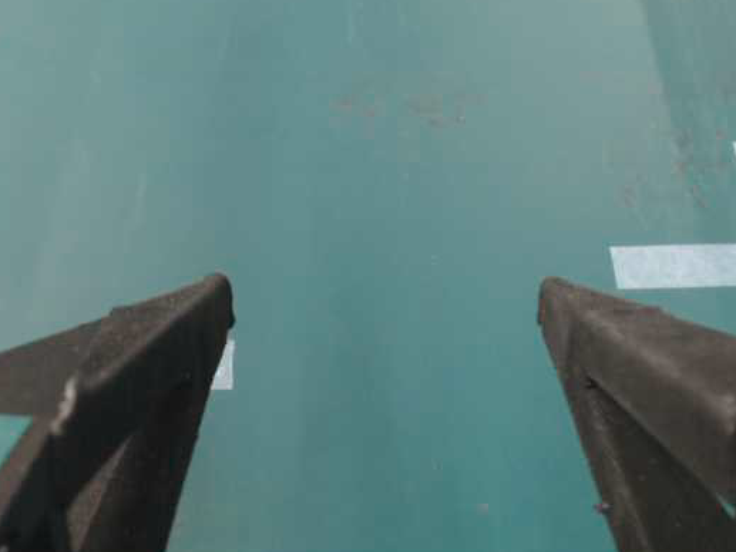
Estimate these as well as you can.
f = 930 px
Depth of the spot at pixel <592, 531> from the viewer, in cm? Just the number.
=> 26.4
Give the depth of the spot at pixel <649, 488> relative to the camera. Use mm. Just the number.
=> 123
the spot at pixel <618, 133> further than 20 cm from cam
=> Yep.
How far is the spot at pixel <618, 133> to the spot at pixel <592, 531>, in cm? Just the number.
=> 16.1
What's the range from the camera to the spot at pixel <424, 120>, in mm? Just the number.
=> 357
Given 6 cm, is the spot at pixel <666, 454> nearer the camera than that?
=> Nope.
